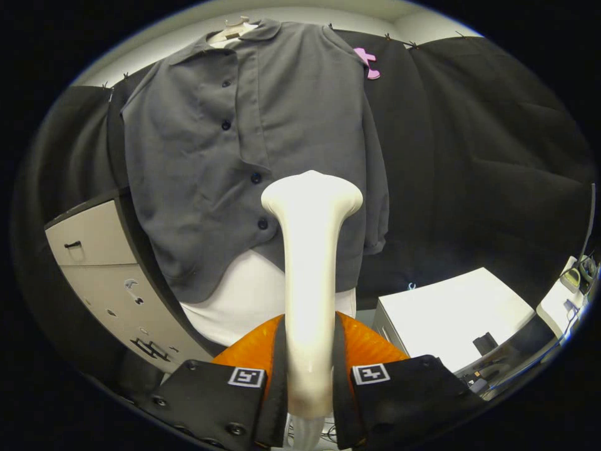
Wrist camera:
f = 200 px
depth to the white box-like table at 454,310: 47.8 centimeters
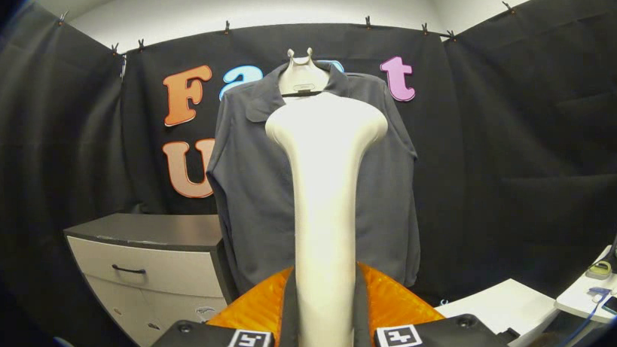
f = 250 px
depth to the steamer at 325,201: 13.4 centimeters
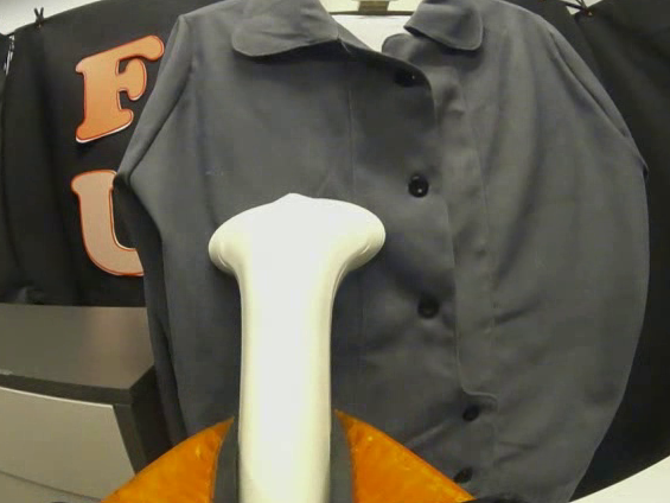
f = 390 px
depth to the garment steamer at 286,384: 12.0 centimeters
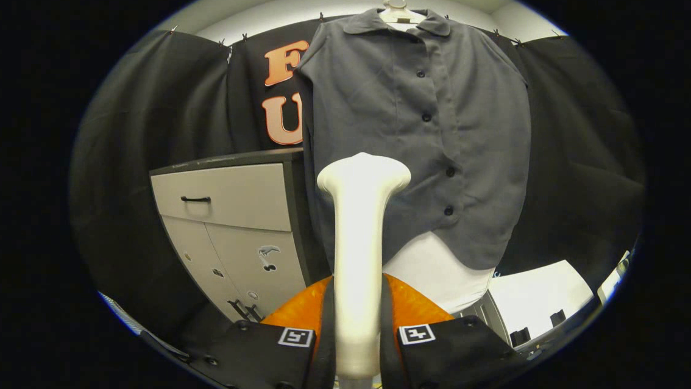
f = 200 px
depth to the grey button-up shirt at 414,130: 29.2 centimeters
